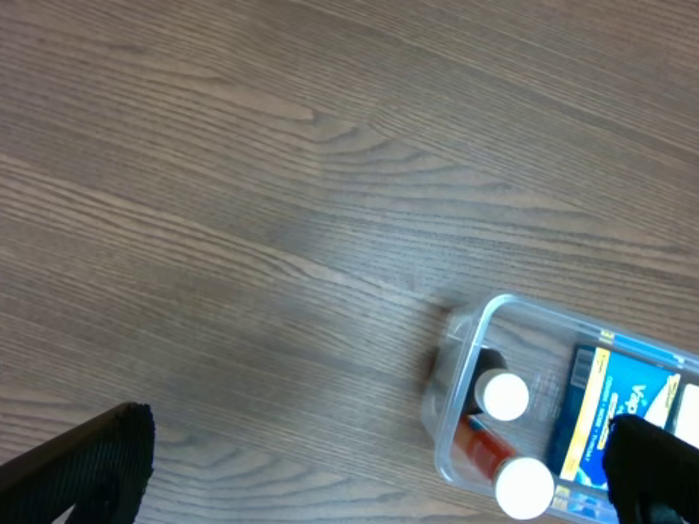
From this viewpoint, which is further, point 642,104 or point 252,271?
point 642,104

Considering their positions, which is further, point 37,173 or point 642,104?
point 642,104

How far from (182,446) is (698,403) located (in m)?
0.426

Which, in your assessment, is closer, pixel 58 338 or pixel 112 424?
pixel 112 424

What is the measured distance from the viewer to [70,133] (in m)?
0.385

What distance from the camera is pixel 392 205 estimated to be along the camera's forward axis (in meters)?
0.406

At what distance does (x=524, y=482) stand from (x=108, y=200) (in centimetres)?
36.0

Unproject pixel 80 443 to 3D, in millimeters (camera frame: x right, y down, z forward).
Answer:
(-42, 29, 76)

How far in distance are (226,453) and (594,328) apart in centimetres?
32.8

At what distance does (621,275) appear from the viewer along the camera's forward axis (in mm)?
423

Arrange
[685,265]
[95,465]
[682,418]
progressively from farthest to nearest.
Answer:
[685,265] > [682,418] > [95,465]

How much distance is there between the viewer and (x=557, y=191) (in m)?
0.422

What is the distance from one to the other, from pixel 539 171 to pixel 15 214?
43.5 centimetres

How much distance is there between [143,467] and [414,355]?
32.2cm

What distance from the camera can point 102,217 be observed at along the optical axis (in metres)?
0.384

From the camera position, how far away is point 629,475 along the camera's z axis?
8.3 cm

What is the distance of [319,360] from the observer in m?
0.393

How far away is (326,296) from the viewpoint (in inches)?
15.61

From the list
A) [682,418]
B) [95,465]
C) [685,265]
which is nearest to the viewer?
[95,465]

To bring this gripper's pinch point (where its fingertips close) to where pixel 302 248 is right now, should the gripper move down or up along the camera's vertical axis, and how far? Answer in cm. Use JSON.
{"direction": "up", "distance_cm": 4.5}

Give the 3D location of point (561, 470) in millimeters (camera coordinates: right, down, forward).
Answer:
(176, 173, 379)

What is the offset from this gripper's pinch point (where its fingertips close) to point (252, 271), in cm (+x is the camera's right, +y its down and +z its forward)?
(-8.3, -2.6, 29.7)

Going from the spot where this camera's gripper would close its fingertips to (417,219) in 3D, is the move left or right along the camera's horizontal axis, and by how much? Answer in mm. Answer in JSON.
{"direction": "right", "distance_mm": 54}

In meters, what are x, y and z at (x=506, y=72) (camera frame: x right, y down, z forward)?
(0.144, -0.174, 0.424)

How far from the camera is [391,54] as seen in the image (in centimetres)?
41.5

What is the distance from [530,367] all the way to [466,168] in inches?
7.32

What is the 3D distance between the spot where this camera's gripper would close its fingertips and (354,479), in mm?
329
